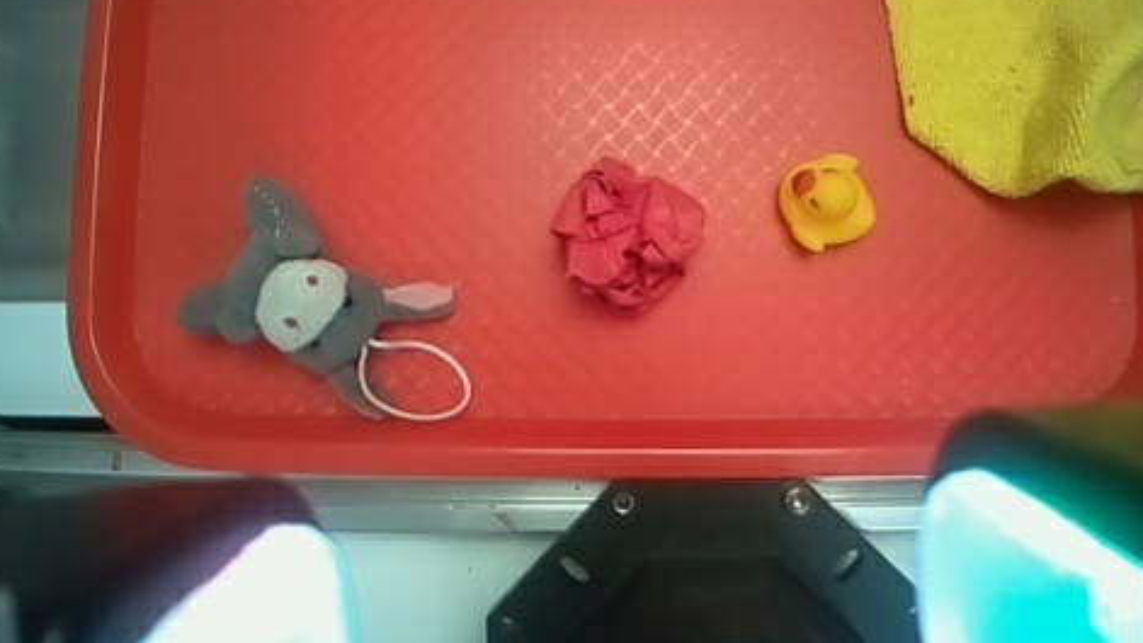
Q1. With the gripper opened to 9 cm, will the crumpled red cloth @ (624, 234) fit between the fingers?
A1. Yes

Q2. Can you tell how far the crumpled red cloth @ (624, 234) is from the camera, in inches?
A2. 10.5 in

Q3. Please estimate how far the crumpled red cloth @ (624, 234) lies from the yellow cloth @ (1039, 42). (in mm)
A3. 174 mm

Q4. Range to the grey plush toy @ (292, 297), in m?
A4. 0.281 m

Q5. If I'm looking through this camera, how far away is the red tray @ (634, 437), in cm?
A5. 29.2 cm

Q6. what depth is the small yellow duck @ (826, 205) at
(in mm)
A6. 290 mm

